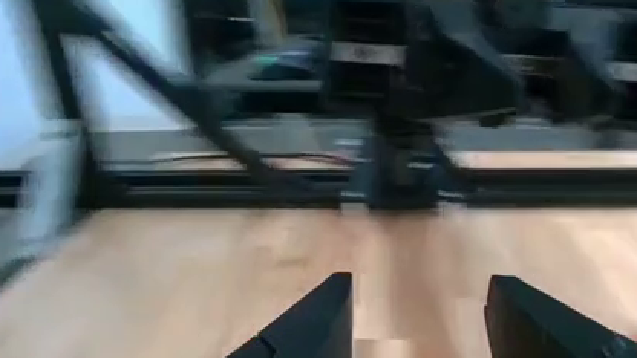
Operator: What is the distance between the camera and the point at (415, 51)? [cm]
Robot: 24.8 cm.
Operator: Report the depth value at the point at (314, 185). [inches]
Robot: 23.4 in.
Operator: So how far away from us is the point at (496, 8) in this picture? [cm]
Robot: 24.7 cm.
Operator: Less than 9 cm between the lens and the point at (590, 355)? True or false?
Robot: True.
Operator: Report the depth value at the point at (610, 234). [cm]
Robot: 47.9 cm.
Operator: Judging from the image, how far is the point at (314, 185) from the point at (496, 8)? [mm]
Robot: 371 mm.
